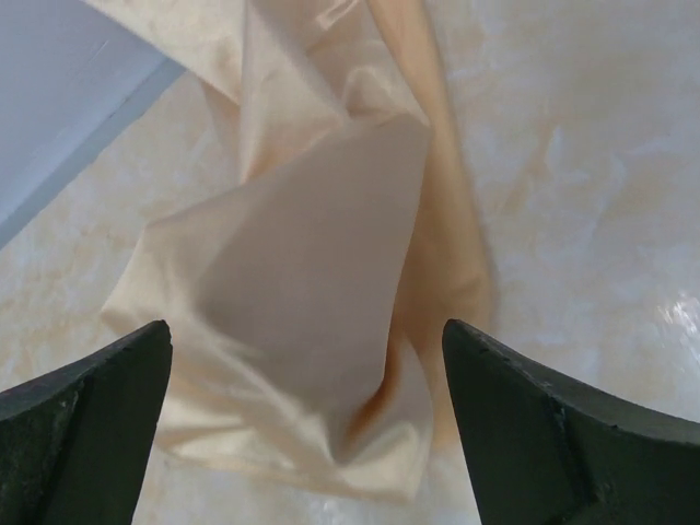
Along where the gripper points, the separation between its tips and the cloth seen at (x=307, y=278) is 1.2 in.
